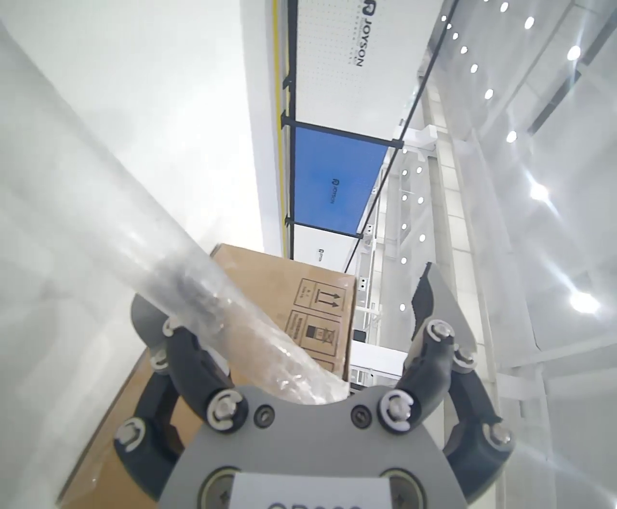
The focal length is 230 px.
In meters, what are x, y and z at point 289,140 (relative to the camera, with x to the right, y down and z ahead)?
(-0.227, -1.165, 2.323)

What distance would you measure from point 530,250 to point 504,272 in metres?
0.585

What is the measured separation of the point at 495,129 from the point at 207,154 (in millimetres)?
6612

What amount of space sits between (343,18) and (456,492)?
7.533ft

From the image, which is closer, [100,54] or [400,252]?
[100,54]

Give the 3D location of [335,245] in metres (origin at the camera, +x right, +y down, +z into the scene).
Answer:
(0.354, -0.143, 3.444)

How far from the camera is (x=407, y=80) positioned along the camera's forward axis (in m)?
1.771

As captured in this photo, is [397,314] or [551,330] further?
[397,314]

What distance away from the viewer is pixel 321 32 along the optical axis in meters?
1.630

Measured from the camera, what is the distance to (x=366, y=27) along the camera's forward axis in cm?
154.5

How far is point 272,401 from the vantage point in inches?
2.39

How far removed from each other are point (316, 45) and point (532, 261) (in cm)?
458.3

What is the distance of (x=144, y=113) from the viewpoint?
13.3 centimetres

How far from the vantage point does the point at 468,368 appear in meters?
0.074

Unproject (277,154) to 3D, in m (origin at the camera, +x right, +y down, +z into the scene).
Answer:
(-0.345, -1.000, 2.264)

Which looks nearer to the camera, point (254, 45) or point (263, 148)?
point (254, 45)

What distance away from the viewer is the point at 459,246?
16.509ft

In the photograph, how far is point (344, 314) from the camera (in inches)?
8.79

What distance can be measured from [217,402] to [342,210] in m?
2.908

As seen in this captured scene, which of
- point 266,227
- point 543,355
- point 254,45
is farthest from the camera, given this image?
point 543,355

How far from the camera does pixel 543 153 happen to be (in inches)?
141.66

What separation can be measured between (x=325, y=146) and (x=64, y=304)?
248.2cm

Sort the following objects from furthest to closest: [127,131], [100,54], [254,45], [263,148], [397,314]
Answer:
1. [397,314]
2. [263,148]
3. [254,45]
4. [127,131]
5. [100,54]
